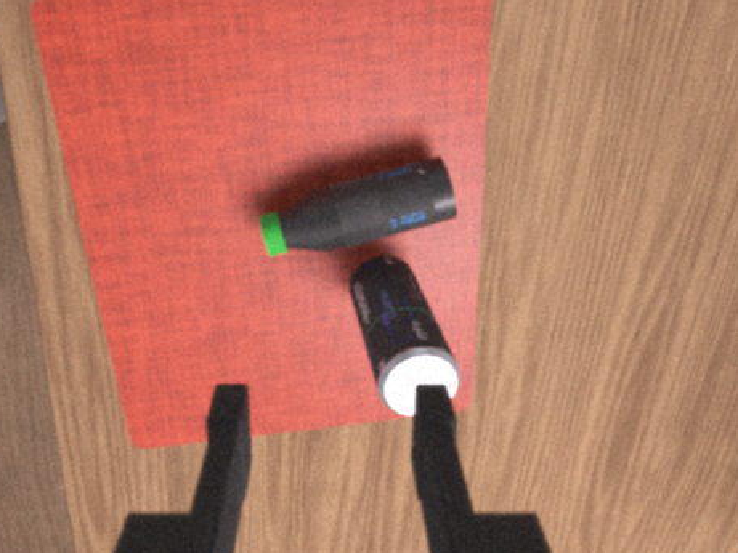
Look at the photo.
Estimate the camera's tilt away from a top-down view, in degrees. 30°.
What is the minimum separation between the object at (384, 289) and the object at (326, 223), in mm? 26mm.
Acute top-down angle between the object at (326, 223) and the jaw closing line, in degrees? 13°.
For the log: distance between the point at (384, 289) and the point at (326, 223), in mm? 64mm.
